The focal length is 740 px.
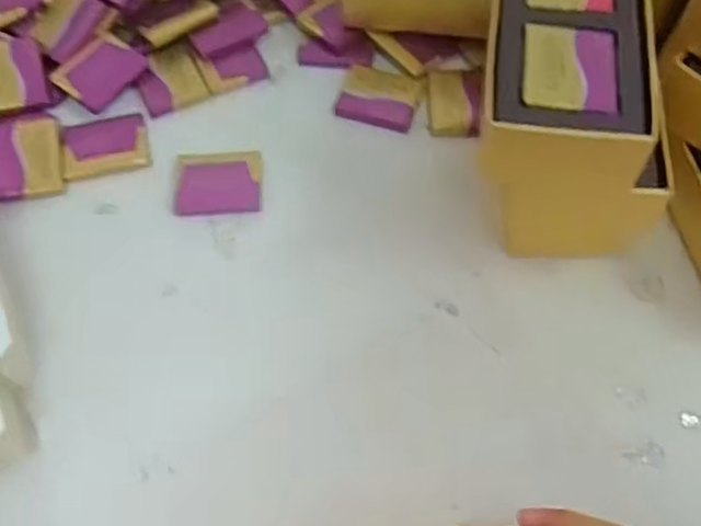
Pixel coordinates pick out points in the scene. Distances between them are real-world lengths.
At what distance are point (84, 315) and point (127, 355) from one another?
26 mm

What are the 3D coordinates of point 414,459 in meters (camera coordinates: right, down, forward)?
(0.025, 0.075, 0.281)

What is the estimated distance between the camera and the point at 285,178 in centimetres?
34.4

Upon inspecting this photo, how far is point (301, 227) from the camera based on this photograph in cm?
33.3

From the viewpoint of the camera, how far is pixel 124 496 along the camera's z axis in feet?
0.898

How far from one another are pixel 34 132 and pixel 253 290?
13.5 cm

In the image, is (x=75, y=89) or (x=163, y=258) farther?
(x=75, y=89)

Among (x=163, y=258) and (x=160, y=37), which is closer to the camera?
(x=163, y=258)

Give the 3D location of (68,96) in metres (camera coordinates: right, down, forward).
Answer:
(-0.141, -0.083, 0.368)

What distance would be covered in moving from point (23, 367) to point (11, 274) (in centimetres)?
4.5

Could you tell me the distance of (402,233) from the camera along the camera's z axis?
0.330m

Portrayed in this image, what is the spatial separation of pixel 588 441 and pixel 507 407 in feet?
0.107

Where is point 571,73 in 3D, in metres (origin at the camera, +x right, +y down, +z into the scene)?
(0.075, -0.065, 0.251)

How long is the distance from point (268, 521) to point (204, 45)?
0.778 ft

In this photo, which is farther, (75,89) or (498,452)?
(75,89)

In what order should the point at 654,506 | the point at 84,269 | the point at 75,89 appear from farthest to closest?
1. the point at 75,89
2. the point at 84,269
3. the point at 654,506

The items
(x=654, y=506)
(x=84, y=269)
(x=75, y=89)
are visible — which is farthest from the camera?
(x=75, y=89)

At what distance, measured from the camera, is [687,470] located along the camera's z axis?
0.915 ft

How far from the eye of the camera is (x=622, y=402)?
28.9 centimetres

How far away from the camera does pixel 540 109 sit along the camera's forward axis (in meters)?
0.245

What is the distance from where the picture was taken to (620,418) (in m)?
0.287

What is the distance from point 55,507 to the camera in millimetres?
270

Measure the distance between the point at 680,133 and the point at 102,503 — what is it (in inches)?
10.82
